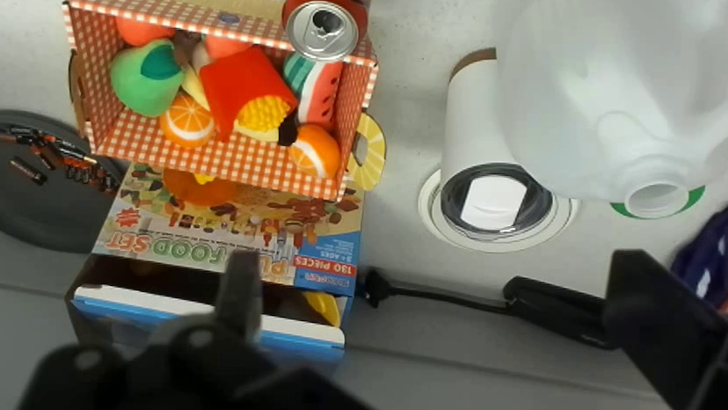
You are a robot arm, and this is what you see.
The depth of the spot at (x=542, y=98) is 414 millimeters.
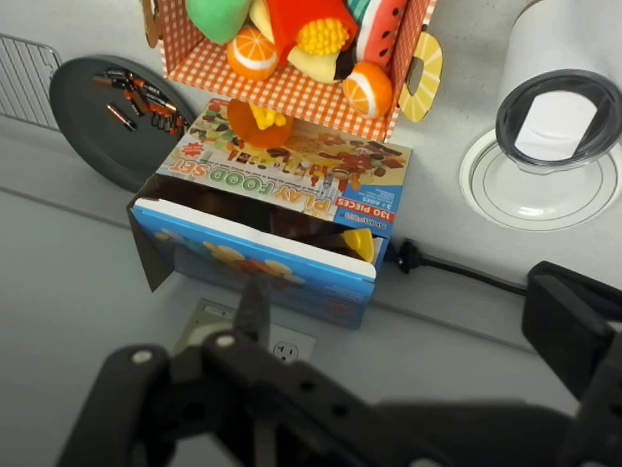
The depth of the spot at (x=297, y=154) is 601 millimeters.
